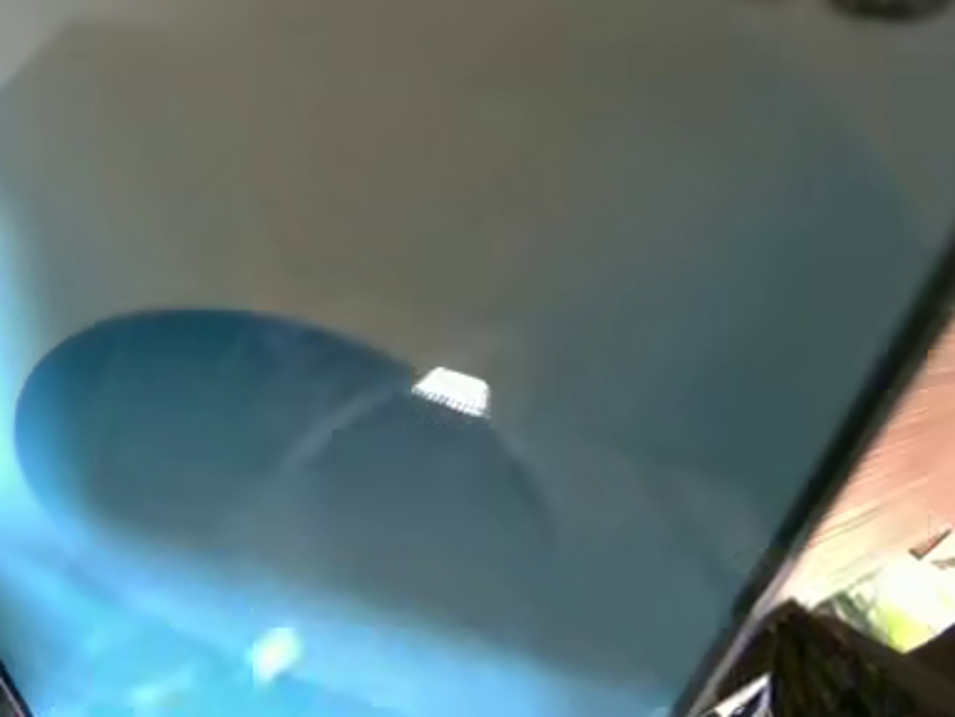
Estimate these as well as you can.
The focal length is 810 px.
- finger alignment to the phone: 0 cm left, 5 cm up.
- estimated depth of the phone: 6 cm.
